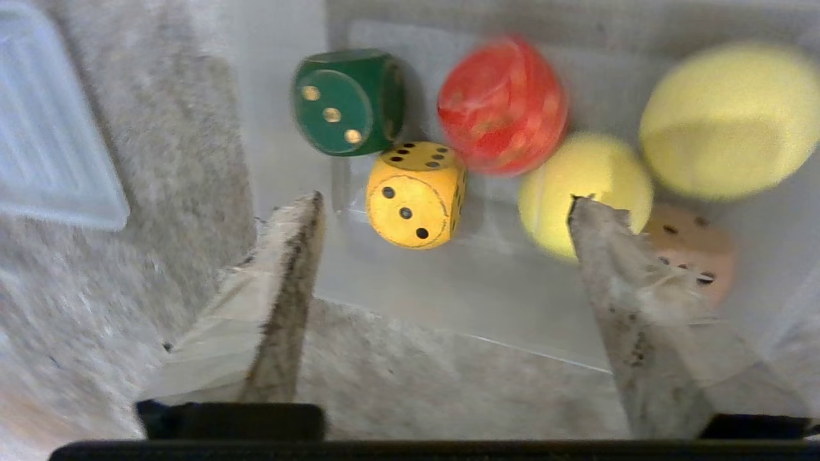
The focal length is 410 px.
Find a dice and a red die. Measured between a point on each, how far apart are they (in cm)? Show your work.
Dice: at (348, 82), depth ≈ 19.5 cm
Red die: at (502, 97), depth ≈ 16.6 cm
Offset in the image plane ≈ 6.9 cm
Depth offset = 19.5 − 16.6 = 2.9 cm
Straight-line distance = √(offset in the image plane² + depth offset²) = √(6.9² + 2.9²) = 7.5 cm
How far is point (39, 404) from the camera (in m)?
0.675
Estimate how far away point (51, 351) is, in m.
0.569
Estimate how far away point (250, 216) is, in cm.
33.4
